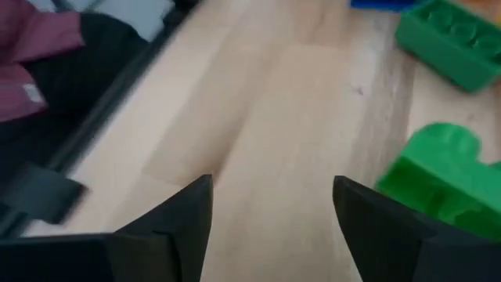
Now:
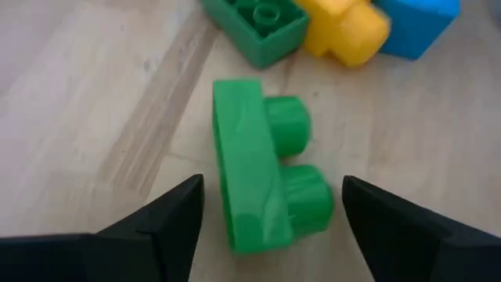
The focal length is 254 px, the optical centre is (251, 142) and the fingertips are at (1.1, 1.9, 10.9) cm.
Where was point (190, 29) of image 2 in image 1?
[389, 60]
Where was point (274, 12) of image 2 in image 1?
[496, 44]
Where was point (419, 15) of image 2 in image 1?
out of view
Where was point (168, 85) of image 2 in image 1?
[385, 107]
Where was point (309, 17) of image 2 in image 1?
out of view
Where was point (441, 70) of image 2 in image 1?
out of view
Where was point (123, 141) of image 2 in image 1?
[359, 153]
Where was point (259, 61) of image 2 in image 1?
[479, 85]
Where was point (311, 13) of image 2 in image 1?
out of view
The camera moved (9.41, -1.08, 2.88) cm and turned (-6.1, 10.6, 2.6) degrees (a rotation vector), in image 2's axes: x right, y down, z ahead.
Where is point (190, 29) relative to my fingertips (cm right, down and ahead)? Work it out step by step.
Same point in image 1: (389, 60)
Lens distortion: small
With the camera's turn undone = (389, 60) rotated by (6.1, -10.6, -2.6) degrees = (333, 32)
Disparity in x = 333 − 190 = 143 px
Pixels from centre = 333 − 251 = 82 px
Depth = (focal length × move right − pixels from centre × move ahead) ÷ disparity = (254 × 9.41 − 82 × 2.88) ÷ 143 = (2390.14 − 236.16) ÷ 143 = 2153.98 ÷ 143 = 15.1 cm
Right of the camera = (x − centre x) × depth ÷ focal length = (190 − 251) × 15.1 ÷ 254 = -3.6 cm
Down from the camera = (y − centre y) × depth ÷ focal length = (29 − 142) × 15.1 ÷ 254 = -6.7 cm
Offset = (right, down, depth) − fingertips = (-3.6, -6.7, 15.1) − (1.1, 1.9, 10.9) = (-4.7, -8.6, 4.2) cm
Between the fingers? no
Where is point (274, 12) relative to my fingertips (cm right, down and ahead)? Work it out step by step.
Same point in image 1: (496, 44)
Lens distortion: small
With the camera's turn undone = (496, 44) rotated by (6.1, -10.6, -2.6) degrees = (422, 19)
Disparity in x = 422 − 274 = 148 px
Pixels from centre = 422 − 251 = 171 px
Depth = (focal length × move right − pixels from centre × move ahead) ÷ disparity = (254 × 9.41 − 171 × 2.88) ÷ 148 = (2390.14 − 492.48) ÷ 148 = 1897.66 ÷ 148 = 12.8 cm
Right of the camera = (x − centre x) × depth ÷ focal length = (274 − 251) × 12.8 ÷ 254 = 1.2 cm
Down from the camera = (y − centre y) × depth ÷ focal length = (12 − 142) × 12.8 ÷ 254 = -6.6 cm
Offset = (right, down, depth) − fingertips = (1.2, -6.6, 12.8) − (1.1, 1.9, 10.9) = (0.1, -8.5, 1.9) cm
Between the fingers? no
